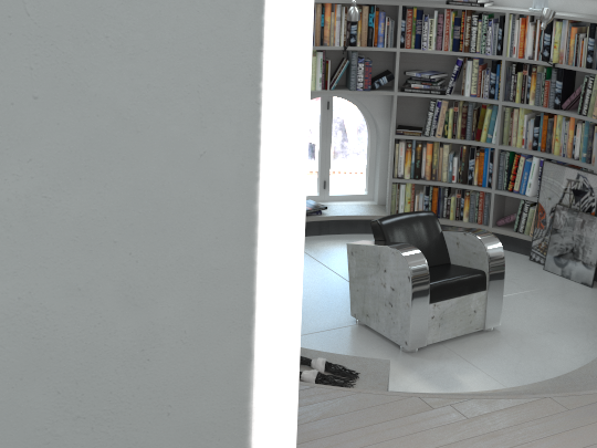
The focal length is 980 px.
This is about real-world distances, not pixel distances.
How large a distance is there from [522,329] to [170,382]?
430cm

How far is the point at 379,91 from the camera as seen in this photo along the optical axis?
329 inches

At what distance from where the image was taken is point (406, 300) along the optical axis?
6.30 metres

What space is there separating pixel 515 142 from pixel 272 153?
221 inches

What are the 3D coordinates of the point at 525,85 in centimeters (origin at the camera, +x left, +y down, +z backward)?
(-189, -114, -799)

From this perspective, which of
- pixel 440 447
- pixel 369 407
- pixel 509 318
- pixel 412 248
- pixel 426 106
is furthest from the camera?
pixel 426 106

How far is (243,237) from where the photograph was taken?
2.95 meters

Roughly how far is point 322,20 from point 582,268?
2.92 meters

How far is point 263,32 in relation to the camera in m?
2.78

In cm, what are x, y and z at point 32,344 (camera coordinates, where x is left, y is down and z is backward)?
(71, 32, -275)

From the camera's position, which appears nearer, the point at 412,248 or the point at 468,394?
the point at 468,394

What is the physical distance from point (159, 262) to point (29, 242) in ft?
1.22

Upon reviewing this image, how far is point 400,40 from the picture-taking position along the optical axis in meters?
8.21

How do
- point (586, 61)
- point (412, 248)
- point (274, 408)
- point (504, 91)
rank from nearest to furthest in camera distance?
point (274, 408) < point (412, 248) < point (586, 61) < point (504, 91)

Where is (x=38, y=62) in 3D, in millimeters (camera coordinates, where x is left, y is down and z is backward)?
(664, -414, -2527)

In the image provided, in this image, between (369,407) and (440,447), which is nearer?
(440,447)

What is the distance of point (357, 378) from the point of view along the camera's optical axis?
16.0 feet

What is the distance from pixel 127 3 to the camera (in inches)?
102

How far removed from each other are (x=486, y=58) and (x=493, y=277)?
227cm

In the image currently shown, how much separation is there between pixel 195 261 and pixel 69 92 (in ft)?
2.06

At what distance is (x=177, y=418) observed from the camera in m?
3.03

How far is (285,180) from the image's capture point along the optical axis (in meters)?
2.96

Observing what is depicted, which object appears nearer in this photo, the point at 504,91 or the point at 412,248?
the point at 412,248
